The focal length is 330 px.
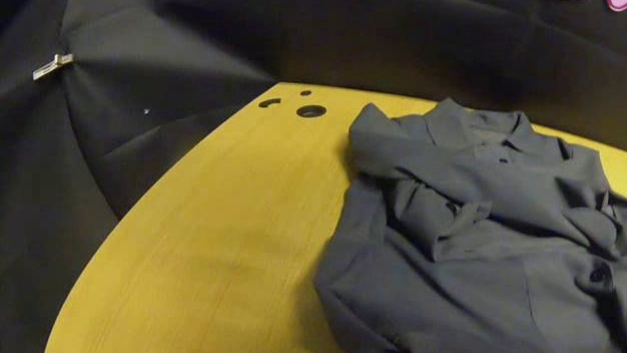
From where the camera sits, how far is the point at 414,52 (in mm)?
524

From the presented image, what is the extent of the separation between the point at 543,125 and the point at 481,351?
560 mm

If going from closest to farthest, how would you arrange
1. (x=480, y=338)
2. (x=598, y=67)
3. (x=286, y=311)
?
(x=480, y=338) < (x=286, y=311) < (x=598, y=67)

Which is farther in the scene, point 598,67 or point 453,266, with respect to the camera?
point 598,67

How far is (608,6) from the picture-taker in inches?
10.71

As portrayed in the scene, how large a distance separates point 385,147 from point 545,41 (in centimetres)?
36.0

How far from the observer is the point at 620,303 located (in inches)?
6.62

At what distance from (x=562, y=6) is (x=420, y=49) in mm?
263

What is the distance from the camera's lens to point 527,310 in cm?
20.9

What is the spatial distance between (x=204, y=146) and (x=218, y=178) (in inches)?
4.35

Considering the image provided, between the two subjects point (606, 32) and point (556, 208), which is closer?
point (556, 208)

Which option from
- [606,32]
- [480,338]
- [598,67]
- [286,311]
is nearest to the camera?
[480,338]

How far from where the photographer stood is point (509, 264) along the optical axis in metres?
0.25

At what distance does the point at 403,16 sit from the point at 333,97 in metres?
0.23

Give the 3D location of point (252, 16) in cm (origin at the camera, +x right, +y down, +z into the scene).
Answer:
(-14.8, -35.3, 55.9)

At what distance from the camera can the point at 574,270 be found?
0.731 feet

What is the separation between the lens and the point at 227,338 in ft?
0.79

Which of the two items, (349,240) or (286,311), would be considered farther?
(349,240)

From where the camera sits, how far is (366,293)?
255 mm

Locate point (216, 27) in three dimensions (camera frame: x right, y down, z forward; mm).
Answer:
(-234, -355, 600)

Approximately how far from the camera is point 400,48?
1.727 feet

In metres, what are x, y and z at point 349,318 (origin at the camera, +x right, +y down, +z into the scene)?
(0.022, 0.124, 0.227)

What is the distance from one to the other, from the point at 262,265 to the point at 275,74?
20.77 inches
